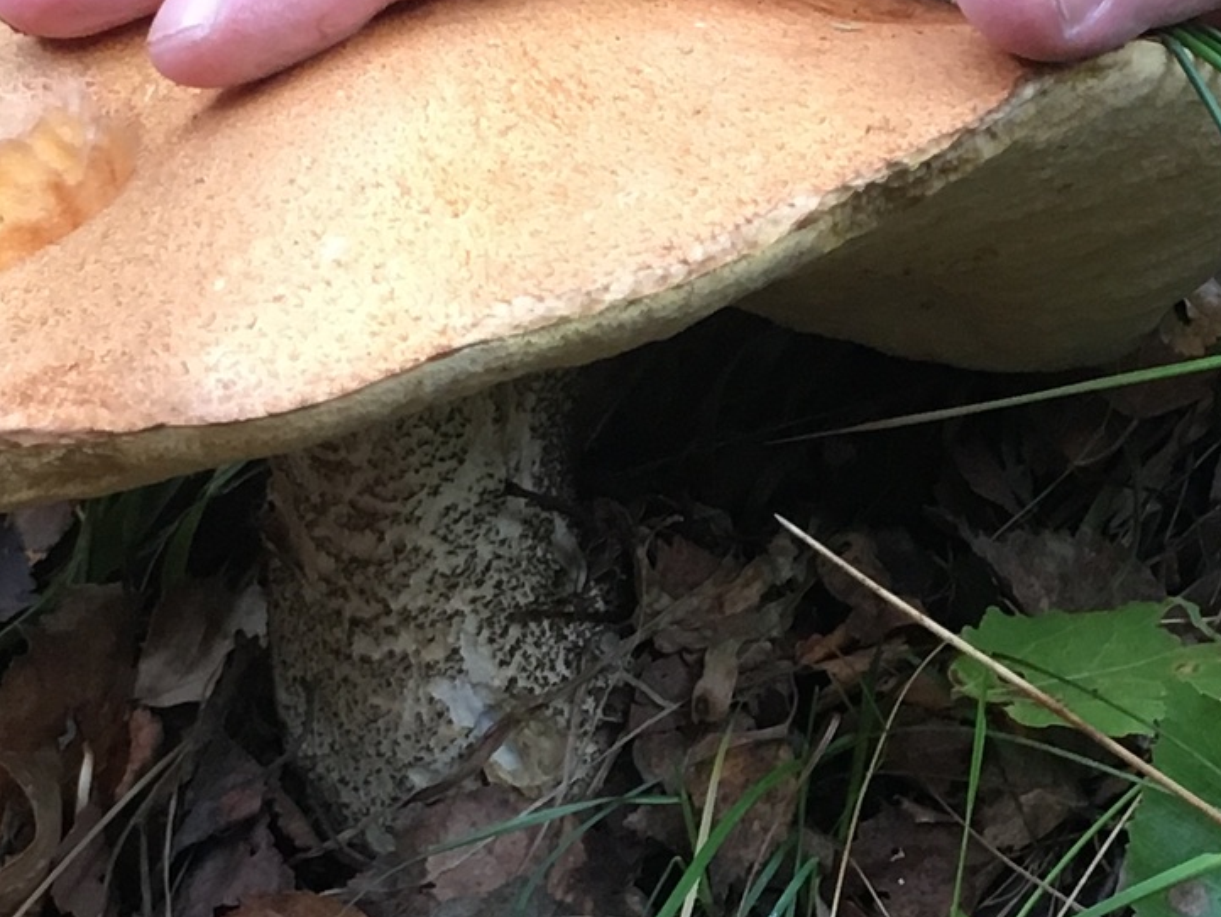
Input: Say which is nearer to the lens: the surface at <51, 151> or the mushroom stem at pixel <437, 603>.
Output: surface at <51, 151>
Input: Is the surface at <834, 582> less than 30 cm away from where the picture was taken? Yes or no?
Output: No.
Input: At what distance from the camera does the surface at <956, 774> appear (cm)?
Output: 45.1
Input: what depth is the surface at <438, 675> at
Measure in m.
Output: 0.441
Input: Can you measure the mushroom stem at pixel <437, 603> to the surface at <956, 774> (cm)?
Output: 7.6
